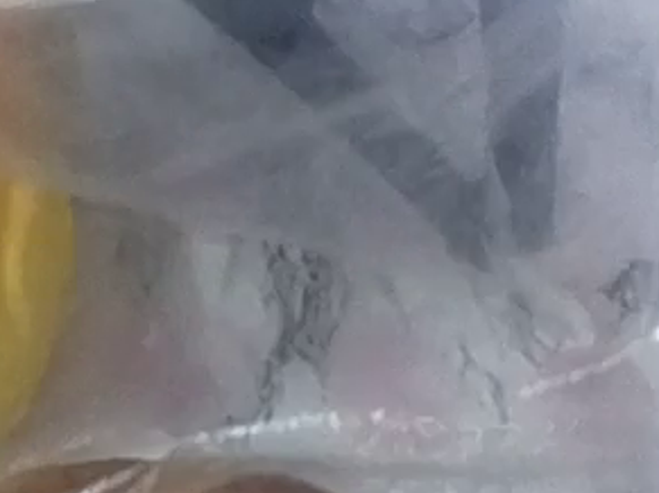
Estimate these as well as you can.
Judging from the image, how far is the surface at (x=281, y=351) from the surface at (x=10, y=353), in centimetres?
That's roughly 5.1 centimetres.

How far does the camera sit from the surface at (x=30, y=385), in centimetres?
The depth is 12.0 centimetres.

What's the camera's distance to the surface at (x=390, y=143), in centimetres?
Around 13.8 centimetres.

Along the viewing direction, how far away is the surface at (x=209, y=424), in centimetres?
The depth is 13.3 centimetres.

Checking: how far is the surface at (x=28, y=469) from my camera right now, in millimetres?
The camera is 122 millimetres from the surface at (x=28, y=469).

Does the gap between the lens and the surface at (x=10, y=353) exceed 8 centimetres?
Yep

